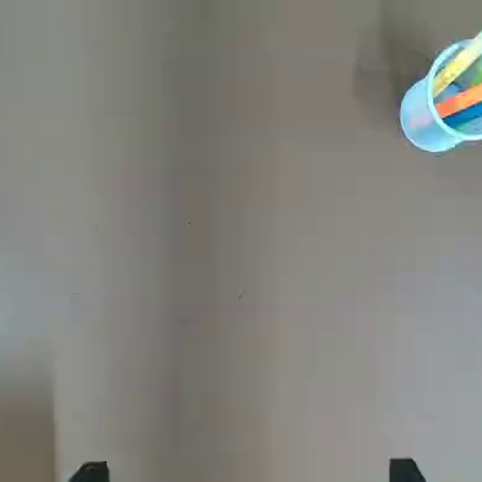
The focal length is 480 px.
Question: Estimate how far the cup seen at 462,98 sits to the left or right of the gripper tips. In cm, please. Say it as you would aloud.
Answer: Nineteen centimetres to the right

Question: Does the robot need to move its hand up or down, as its camera sees things, to point at the cup seen at 462,98?
Answer: Up

Question: How much farther forward along the gripper's axis is the cup seen at 462,98 than the fingertips in cm? Say it as you would aloud.
Answer: Thirty-three centimetres

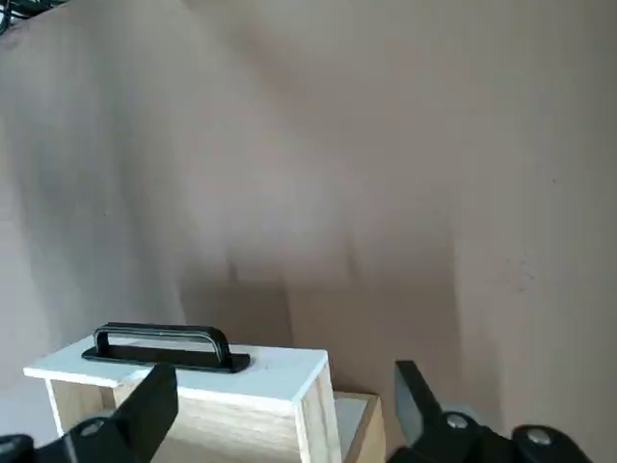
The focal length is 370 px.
Question: Estimate how far the handle seen at 165,346 sits to the left or right of the gripper tips. In cm, please. Say it as you would aloud.
Answer: Fourteen centimetres to the left

Question: How much farther forward along the gripper's axis is the handle seen at 165,346 than the fingertips in cm? Say it as you would aloud.
Answer: Twenty-one centimetres

